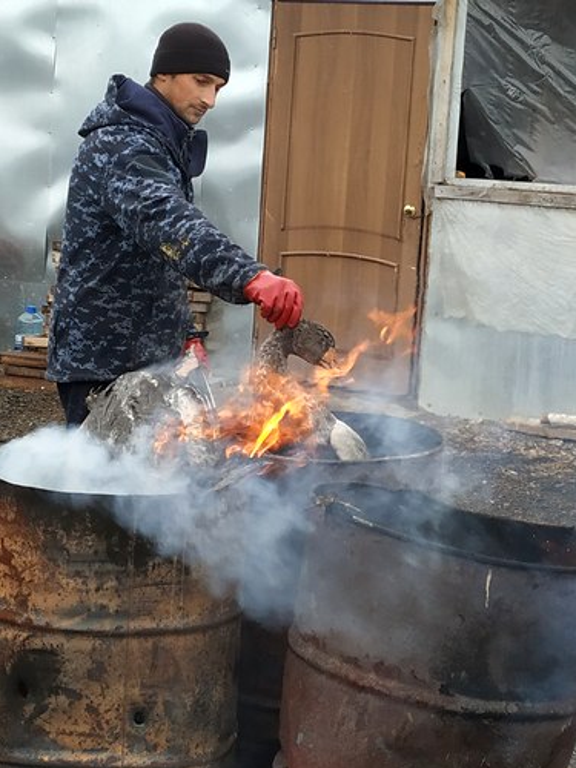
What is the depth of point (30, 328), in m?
9.922
